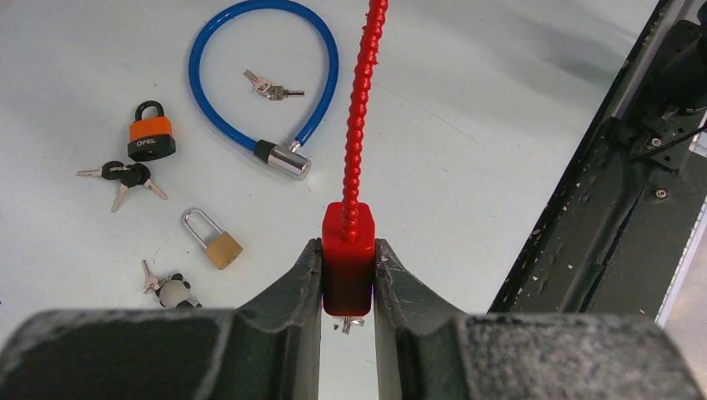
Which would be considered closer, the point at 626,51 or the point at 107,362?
the point at 107,362

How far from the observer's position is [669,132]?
388mm

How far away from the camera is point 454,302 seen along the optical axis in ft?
1.155

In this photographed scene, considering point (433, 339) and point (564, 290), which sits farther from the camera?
point (564, 290)

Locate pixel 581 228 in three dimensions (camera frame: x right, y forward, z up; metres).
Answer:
(0.233, 0.369, -0.029)

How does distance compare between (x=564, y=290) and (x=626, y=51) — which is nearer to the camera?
(x=564, y=290)

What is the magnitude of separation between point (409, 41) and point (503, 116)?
0.484ft

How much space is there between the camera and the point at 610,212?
37.3 centimetres

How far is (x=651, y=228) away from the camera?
36.5 cm

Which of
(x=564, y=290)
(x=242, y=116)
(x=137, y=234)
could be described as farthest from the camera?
(x=242, y=116)

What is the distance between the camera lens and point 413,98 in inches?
16.50

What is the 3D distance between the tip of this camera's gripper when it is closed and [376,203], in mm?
235

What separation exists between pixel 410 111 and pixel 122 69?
1.164 feet

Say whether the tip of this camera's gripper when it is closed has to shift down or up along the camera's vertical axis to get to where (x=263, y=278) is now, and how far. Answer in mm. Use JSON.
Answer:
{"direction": "down", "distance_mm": 60}

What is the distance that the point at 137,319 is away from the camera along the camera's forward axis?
0.035 m

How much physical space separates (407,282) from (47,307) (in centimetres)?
42.3

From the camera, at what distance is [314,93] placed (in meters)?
0.423

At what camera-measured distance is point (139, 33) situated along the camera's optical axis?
1.482ft

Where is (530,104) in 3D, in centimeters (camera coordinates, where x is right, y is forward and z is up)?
(20.3, 41.5, 11.2)

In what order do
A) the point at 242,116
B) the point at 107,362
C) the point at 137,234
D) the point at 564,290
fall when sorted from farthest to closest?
the point at 242,116 > the point at 137,234 > the point at 564,290 > the point at 107,362

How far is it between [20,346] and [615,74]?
546 millimetres

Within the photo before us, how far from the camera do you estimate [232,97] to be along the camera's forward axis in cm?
42.2

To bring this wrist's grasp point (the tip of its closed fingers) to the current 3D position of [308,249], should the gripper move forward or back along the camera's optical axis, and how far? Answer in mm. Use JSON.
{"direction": "back", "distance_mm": 24}

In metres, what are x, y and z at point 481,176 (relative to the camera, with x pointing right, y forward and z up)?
(0.136, 0.390, 0.026)

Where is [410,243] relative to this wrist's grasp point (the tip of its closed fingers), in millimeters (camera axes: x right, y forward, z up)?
(58, 221, -26)

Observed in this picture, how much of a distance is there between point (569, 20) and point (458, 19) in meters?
0.141

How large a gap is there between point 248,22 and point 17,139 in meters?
0.301
